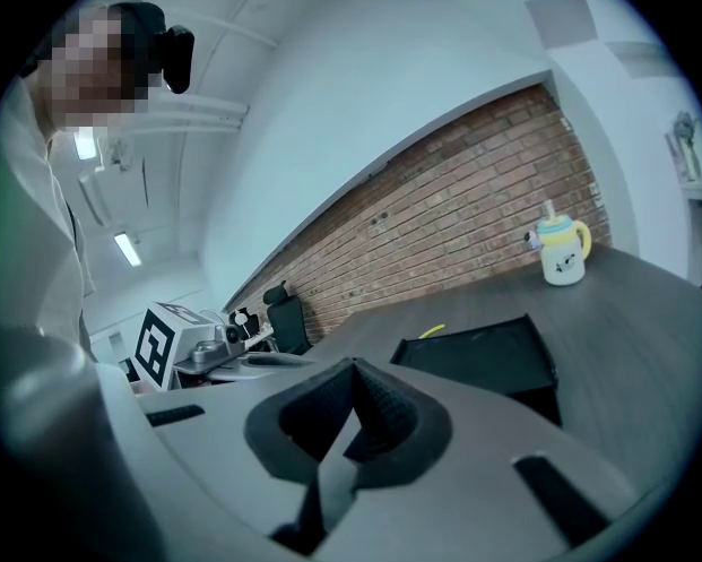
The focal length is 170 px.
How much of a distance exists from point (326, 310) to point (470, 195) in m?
1.220

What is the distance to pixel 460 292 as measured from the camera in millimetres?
575

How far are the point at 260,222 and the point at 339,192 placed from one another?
0.834 meters

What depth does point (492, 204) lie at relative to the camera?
56.0cm

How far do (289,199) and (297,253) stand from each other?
0.455m

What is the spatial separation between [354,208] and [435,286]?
62.4 centimetres

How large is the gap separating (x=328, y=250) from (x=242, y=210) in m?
1.053

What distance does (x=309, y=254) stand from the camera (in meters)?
1.282

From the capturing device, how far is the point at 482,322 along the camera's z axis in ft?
1.161

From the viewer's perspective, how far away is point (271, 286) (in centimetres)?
179.4

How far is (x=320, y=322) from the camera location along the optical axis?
1481 mm

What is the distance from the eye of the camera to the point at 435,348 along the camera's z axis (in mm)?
271

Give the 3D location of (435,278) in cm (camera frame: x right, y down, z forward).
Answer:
(42.7, -1.0, 81.0)

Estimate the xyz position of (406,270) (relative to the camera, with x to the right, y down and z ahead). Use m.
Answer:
(0.297, -0.054, 0.889)

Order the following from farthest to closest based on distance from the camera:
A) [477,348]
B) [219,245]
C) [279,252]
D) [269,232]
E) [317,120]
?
[219,245], [279,252], [269,232], [317,120], [477,348]

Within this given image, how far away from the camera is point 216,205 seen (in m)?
1.818

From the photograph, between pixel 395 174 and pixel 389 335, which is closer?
pixel 389 335

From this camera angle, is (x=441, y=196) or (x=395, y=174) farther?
(x=395, y=174)

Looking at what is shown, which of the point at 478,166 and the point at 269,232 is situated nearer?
the point at 478,166

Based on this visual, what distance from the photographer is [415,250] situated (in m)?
0.828

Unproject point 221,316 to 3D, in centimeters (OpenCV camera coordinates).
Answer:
(-313.3, 86.2, 353.0)

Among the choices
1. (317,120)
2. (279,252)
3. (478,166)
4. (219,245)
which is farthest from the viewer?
(219,245)

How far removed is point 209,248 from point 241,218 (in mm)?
1687
